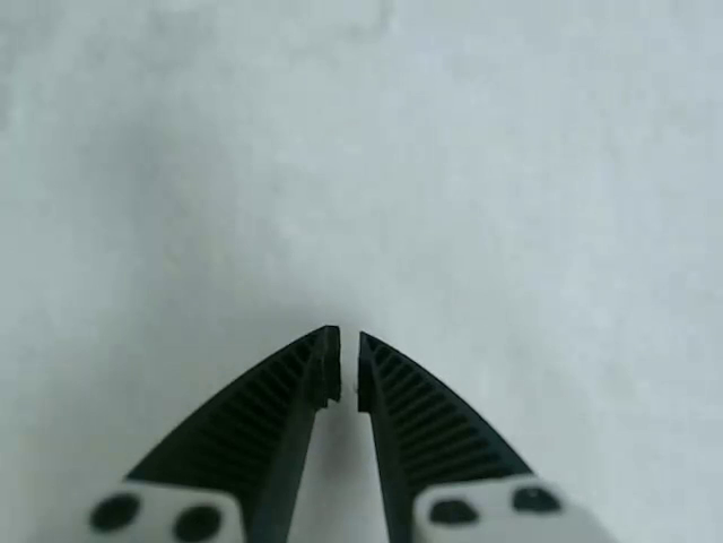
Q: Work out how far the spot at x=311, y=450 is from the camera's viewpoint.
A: 13.8 cm
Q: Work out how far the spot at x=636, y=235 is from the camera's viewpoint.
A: 13.2 cm
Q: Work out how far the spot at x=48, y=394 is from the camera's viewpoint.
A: 15.1 cm
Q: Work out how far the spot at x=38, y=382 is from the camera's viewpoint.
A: 15.1 cm
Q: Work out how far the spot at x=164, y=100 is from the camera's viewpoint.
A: 15.6 cm
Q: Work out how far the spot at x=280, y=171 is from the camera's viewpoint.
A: 14.8 cm
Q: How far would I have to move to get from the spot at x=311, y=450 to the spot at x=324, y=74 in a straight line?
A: 10.7 cm
